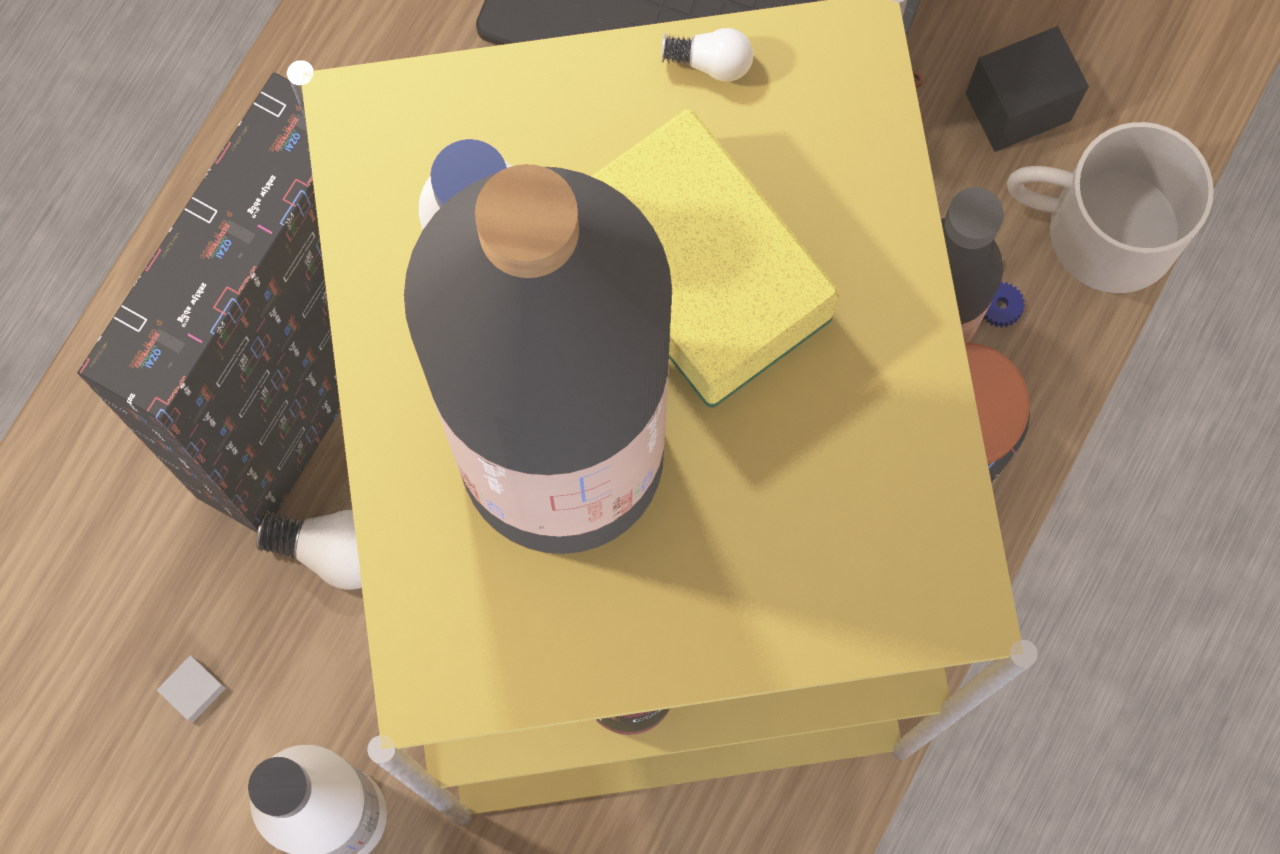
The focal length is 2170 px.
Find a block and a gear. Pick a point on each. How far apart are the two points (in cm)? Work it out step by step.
Block: at (191, 689), depth ≈ 133.3 cm
Gear: at (1011, 306), depth ≈ 140.0 cm
Difference in the image plane ≈ 56.8 cm
Depth difference = 140.0 − 133.3 = 6.7 cm
Distance = √(difference in the image plane² + depth difference²) = √(56.8² + 6.7²) = 57.2 cm
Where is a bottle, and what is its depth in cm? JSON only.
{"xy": [316, 803], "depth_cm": 114.5}
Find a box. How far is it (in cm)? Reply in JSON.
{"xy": [232, 325], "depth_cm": 110.5}
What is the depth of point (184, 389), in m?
1.087
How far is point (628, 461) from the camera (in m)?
0.803
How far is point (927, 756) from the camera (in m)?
2.077
